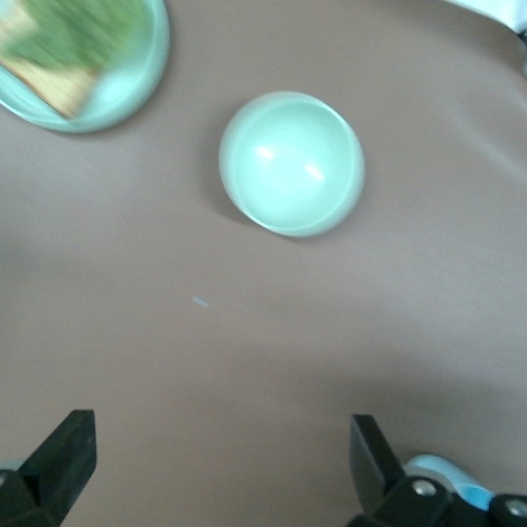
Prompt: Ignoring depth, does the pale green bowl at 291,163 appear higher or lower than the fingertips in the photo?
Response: higher

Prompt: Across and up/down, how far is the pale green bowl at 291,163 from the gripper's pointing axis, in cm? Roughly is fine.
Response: 5 to the right; 15 up

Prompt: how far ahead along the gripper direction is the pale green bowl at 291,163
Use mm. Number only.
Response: 324

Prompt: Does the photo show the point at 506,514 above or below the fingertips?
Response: below

